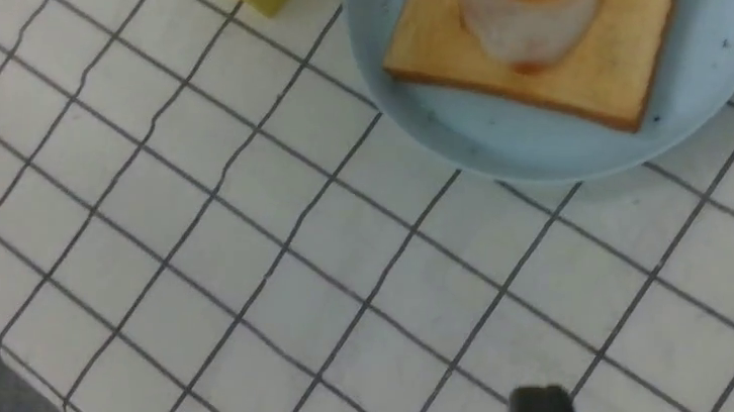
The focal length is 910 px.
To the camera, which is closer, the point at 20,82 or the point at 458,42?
the point at 458,42

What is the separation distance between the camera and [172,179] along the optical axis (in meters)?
0.468

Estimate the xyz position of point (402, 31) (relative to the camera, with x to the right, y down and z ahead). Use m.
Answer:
(0.017, -0.080, 0.425)

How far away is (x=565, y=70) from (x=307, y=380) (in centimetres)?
18.0

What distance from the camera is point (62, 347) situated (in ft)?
1.523

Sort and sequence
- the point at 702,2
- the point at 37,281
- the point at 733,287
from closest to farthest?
the point at 733,287, the point at 702,2, the point at 37,281

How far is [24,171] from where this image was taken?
50.0cm

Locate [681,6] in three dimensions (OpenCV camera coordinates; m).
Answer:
(0.139, -0.088, 0.402)

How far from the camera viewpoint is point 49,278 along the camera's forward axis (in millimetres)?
478

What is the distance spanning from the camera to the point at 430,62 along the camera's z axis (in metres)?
0.416

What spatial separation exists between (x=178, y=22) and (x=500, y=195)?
0.201 meters

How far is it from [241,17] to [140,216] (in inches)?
4.49

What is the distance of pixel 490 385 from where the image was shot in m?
0.390

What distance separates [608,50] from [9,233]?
0.318 m

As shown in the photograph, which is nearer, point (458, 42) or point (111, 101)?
point (458, 42)

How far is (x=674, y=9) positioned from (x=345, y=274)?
0.188 m

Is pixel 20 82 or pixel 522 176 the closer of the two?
pixel 522 176

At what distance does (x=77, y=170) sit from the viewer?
489 millimetres

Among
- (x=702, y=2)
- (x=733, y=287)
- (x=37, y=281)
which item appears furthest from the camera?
(x=37, y=281)

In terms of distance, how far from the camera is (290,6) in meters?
0.471

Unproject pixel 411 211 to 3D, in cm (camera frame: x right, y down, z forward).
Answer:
(2.1, 0.3, 42.0)

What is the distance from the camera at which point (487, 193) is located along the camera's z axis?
1.348 feet
